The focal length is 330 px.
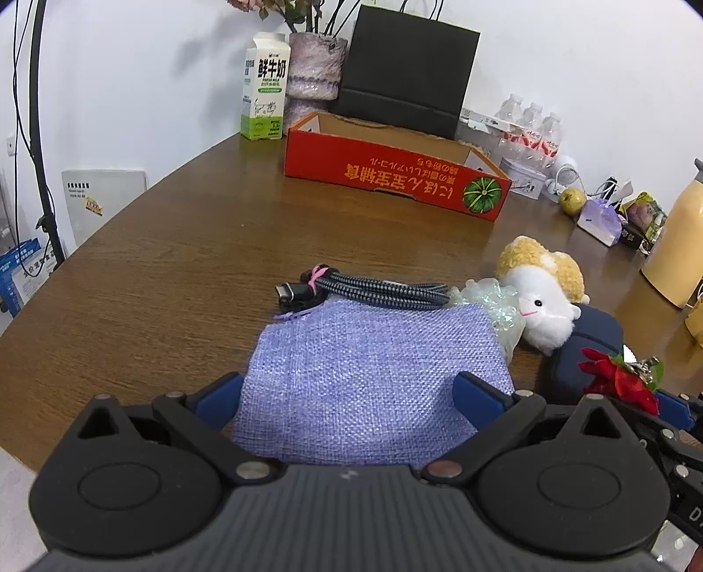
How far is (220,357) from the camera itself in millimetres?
190

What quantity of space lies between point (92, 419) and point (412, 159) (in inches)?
17.25

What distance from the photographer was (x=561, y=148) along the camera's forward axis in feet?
2.28

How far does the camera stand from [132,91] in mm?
649

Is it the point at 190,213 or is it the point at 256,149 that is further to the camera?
the point at 256,149

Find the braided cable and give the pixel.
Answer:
[374, 288]

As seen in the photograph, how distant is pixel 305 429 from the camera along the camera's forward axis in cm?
12.7

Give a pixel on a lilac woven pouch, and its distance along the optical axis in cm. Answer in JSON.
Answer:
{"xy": [369, 369], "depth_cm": 15.1}

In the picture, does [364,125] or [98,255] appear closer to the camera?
[98,255]

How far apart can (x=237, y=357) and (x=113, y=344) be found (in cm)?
9.1

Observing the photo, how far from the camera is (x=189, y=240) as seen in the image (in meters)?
0.28

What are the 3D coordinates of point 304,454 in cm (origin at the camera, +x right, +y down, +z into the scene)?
(-1.8, 6.5, 12.0)

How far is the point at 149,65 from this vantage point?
0.61m

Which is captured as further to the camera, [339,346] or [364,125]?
[364,125]

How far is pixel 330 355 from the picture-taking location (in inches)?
6.23

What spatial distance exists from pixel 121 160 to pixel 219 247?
86.0cm

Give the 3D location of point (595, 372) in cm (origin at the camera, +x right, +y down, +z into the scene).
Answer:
(12.9, 4.1, 13.3)

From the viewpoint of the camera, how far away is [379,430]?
0.422ft

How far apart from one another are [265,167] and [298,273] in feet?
0.90
